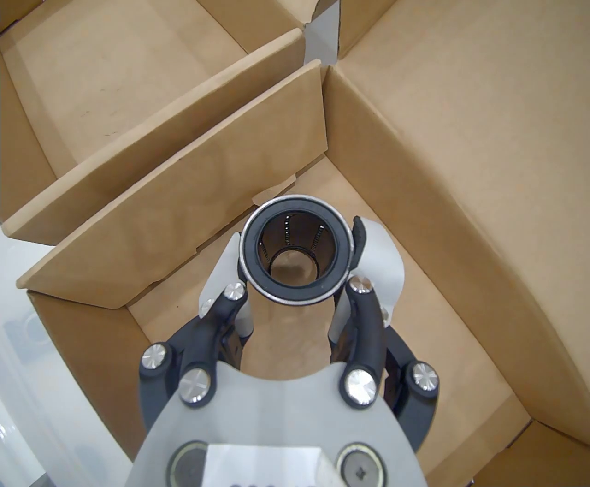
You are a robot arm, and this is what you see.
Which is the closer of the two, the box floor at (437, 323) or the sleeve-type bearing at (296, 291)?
the sleeve-type bearing
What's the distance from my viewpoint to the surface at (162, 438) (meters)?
approx. 0.049 m
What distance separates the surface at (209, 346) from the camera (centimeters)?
approx. 6.9 cm
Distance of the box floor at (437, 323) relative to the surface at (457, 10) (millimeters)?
approx. 195 mm
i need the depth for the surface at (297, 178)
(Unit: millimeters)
approx. 181 mm
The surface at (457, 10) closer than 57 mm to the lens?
no
